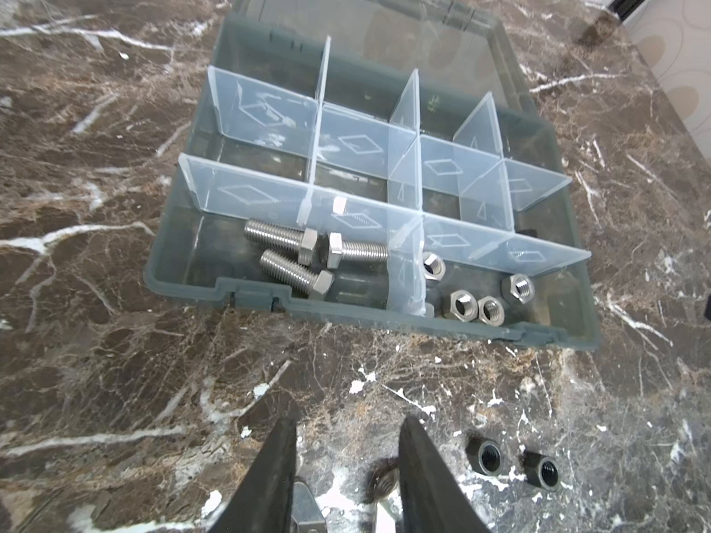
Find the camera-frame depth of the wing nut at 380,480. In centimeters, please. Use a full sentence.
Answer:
Relative to the camera, the wing nut at 380,480 sits at a depth of 19.2 cm.
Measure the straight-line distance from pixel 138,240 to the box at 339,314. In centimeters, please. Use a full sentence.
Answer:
The Euclidean distance from pixel 138,240 to the box at 339,314 measures 14.3 cm.
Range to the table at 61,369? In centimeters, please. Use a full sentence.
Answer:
The table at 61,369 lies at roughly 16.2 cm from the camera.
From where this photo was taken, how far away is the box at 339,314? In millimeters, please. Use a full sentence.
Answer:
Measured from the camera, the box at 339,314 is 171 mm away.
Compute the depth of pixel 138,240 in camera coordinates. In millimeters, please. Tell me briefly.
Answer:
Pixel 138,240 lies at roughly 194 mm from the camera.
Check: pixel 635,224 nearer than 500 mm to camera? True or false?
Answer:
True.
